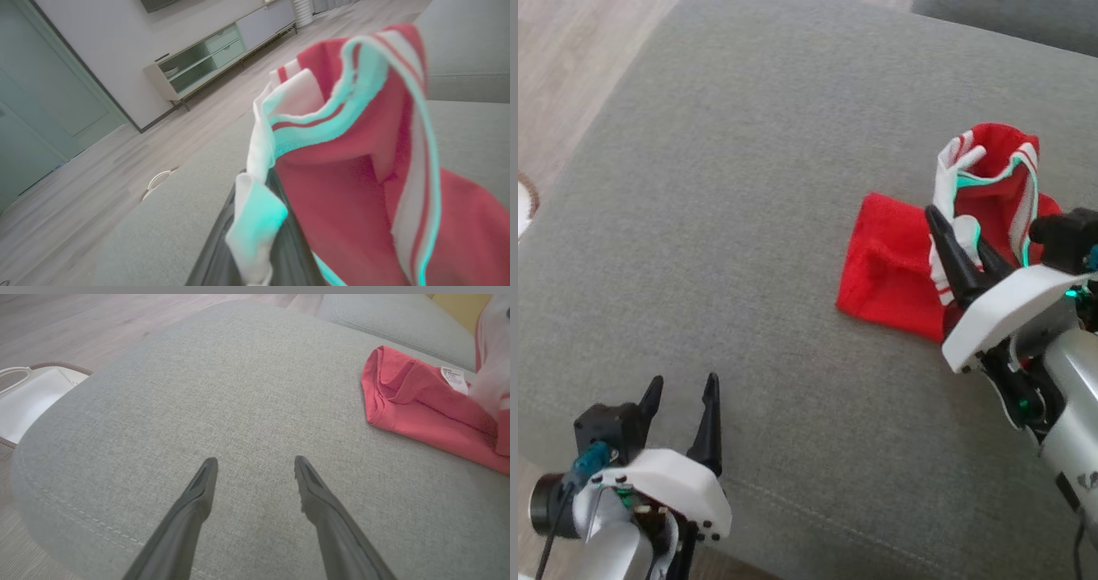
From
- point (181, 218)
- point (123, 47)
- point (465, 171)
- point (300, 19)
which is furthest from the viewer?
point (300, 19)

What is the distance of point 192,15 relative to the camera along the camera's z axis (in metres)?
2.018

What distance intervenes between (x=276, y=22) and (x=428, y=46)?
2.582 m

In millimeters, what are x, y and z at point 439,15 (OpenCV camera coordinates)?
(470, -369, 469)

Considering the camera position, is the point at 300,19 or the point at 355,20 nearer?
the point at 355,20

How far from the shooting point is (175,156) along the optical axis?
132.9 centimetres

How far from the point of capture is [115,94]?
1764 mm

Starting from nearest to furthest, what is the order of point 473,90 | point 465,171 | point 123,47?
point 465,171, point 473,90, point 123,47

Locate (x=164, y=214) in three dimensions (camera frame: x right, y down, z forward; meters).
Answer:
(-0.137, 0.083, 0.294)

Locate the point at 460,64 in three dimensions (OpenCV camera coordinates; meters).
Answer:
(0.359, -0.166, 0.324)

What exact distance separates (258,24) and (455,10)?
2.252m

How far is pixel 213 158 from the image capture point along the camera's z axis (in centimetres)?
35.5

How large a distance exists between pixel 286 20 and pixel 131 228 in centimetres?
307.4

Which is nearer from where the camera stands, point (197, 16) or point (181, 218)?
point (181, 218)

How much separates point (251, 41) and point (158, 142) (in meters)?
1.580

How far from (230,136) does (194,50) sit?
2071mm

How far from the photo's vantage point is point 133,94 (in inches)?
73.04

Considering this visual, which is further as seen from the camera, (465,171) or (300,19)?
(300,19)

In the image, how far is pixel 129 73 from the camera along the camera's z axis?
1.792 m

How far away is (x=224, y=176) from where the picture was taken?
293 mm

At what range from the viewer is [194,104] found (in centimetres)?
211.4

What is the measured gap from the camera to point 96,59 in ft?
5.268

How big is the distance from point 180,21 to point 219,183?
231.1cm
